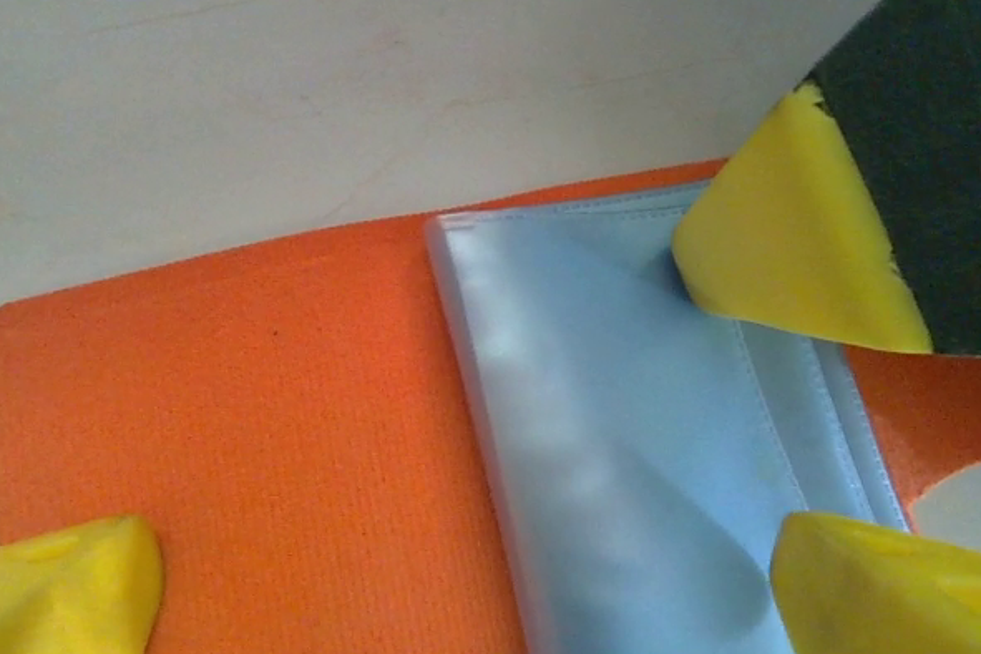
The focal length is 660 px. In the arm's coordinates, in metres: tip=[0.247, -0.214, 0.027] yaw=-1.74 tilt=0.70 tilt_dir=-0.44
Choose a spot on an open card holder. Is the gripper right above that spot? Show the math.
Open card holder: pixel (585, 407)
Spot straight below the gripper: (447, 538)
Gap right in the picture ≈ 0.022 m
Gap up in the picture ≈ 0.020 m
Picture right, in the arm's axes = (cos(yaw), sin(yaw)) = (cos(-1.74), sin(-1.74)) = (-0.168, -0.986)
Picture up, in the arm's axes = (-sin(yaw), cos(yaw)) = (0.986, -0.168)
Move = gap right * picture right + gap up * picture up = 0.022 * (-0.168, -0.986) + 0.020 * (0.986, -0.168) = (0.016, -0.025) m
Goal = tip + move = (0.247, -0.214) + (0.016, -0.025) = (0.263, -0.239) m
Distance to move = sqrt(0.016^2 + (-0.025)^2) = 0.030 m
Lined up (within 0.02 m)? 0.030 >= 0.02, so no
